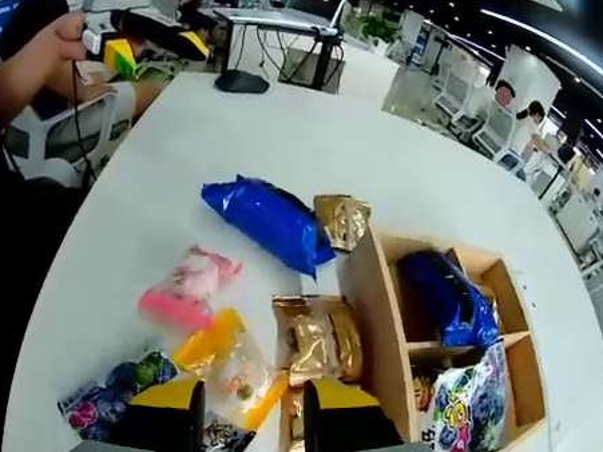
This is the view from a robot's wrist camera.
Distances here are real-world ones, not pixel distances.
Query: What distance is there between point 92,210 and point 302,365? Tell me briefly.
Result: ~22.6cm
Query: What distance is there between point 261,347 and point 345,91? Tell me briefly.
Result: ~200.2cm
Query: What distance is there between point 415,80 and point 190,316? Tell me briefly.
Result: ~511.3cm
